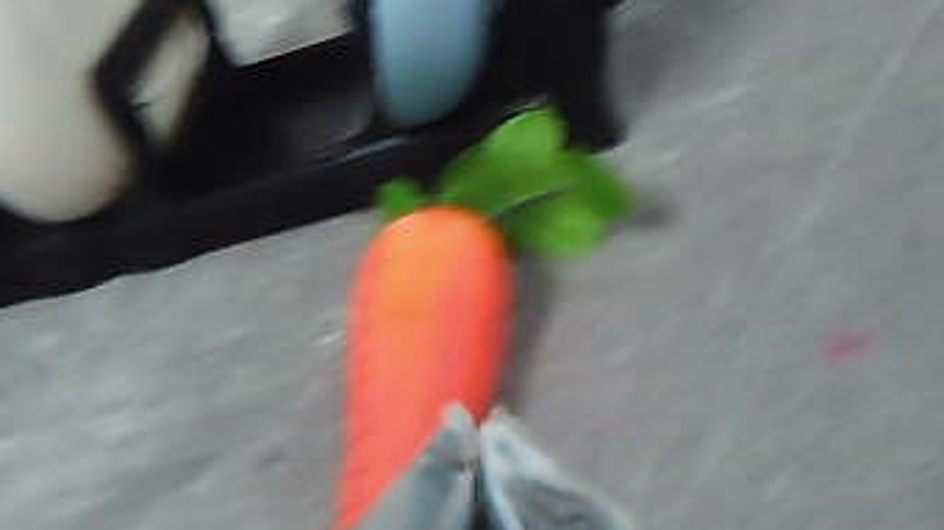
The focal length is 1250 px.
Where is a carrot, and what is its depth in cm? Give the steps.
Position in the image: (431, 312)
Endpoints: (362, 266), (501, 363)
Size in pixels = √((501 − 362)² + (363 − 266)²) = 169 px
True size ≈ 4.6 cm
Depth = focal length × true size / size in pixels = 1250 × 4.6 / 169 = 34.0 cm
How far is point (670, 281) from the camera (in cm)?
34.5
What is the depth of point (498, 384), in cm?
33.3
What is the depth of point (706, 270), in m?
0.34
